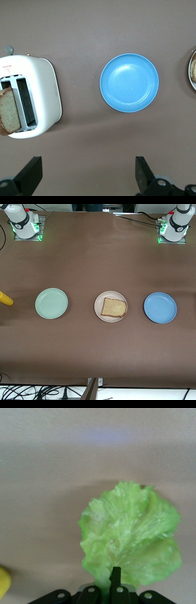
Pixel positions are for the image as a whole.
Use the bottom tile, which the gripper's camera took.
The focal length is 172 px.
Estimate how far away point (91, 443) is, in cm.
14.6
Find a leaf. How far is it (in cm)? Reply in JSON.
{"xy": [130, 536], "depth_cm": 14.9}
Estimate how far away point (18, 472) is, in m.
0.16
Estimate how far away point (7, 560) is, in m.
0.20
